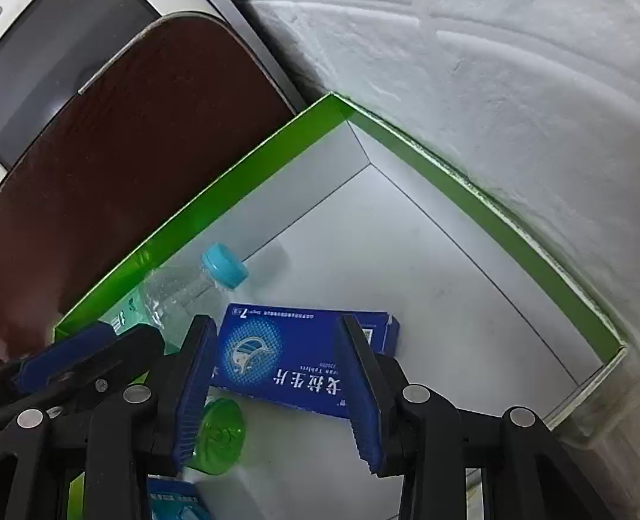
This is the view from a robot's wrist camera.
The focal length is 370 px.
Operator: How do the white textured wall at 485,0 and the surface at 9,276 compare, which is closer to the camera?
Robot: The white textured wall at 485,0
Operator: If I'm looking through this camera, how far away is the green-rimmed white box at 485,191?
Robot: 130 mm
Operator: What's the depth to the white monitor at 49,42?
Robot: 160 mm
